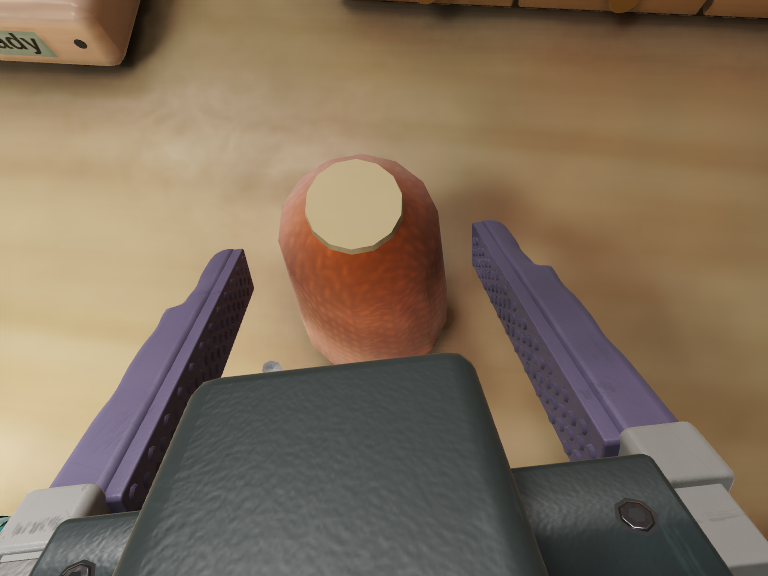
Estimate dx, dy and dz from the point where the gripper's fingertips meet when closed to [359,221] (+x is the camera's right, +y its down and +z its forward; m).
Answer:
(0.002, -0.007, -0.038)

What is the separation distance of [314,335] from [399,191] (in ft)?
0.33

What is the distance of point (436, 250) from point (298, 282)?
0.04 metres

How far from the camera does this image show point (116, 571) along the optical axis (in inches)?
1.32

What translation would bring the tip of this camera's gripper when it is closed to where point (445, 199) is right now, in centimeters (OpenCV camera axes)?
(4.6, -4.2, 11.0)

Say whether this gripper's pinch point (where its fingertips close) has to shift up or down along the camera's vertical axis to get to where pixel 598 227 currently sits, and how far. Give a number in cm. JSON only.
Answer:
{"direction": "up", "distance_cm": 2.4}

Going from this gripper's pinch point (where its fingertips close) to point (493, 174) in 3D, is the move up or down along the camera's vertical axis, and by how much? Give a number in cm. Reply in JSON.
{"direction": "up", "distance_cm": 5.7}

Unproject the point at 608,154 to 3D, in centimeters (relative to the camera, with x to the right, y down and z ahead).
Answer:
(13.7, -8.2, 28.3)

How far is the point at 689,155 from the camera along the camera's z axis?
0.28m

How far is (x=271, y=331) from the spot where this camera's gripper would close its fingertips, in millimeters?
113

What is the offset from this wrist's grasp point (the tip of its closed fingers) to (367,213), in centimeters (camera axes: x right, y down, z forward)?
(0.4, -0.9, -3.7)

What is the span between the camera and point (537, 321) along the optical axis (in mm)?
109

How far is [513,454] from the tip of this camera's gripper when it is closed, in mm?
143

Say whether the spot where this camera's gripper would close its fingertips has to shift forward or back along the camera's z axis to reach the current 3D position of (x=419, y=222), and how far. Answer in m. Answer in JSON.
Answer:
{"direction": "back", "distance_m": 0.029}

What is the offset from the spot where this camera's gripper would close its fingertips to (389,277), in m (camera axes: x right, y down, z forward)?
(0.010, 0.009, -0.030)

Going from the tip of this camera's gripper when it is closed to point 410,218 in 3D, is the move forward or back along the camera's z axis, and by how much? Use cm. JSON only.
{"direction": "back", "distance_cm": 3.2}

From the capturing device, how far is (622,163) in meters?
0.28

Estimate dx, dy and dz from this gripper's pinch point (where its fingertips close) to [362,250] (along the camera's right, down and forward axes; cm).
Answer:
(0.2, 0.1, -3.8)

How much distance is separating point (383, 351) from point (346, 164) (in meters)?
0.09

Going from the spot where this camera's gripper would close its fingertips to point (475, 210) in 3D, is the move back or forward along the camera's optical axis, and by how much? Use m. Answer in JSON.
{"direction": "forward", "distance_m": 0.107}
